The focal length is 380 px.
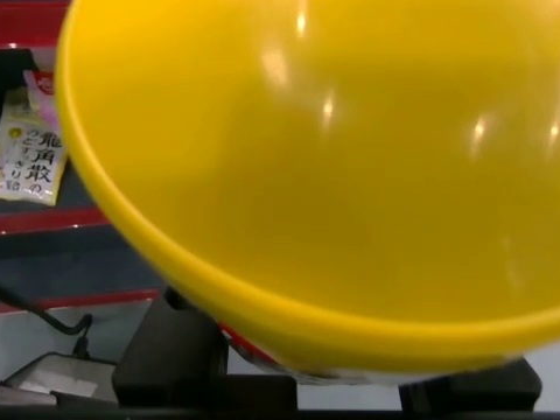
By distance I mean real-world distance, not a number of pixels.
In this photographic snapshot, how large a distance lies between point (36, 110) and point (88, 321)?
2.304 feet

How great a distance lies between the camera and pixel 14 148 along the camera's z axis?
715mm

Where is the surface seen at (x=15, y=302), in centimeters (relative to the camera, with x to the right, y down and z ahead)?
(-71.6, 25.1, 101.8)

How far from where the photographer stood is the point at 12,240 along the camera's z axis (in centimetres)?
105.9

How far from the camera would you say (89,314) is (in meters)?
1.113

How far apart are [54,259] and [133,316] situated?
27.8cm

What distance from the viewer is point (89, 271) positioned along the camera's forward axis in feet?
3.477

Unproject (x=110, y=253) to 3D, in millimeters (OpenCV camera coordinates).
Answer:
(-486, 125, 1080)

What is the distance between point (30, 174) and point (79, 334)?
1.889ft

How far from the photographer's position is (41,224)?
707mm

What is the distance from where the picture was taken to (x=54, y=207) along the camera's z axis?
0.705m

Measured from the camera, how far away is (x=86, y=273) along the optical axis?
3.468ft

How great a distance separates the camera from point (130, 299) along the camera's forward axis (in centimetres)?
108.1

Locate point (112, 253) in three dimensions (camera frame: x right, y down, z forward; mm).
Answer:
(-479, 125, 1080)

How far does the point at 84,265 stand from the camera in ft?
3.488
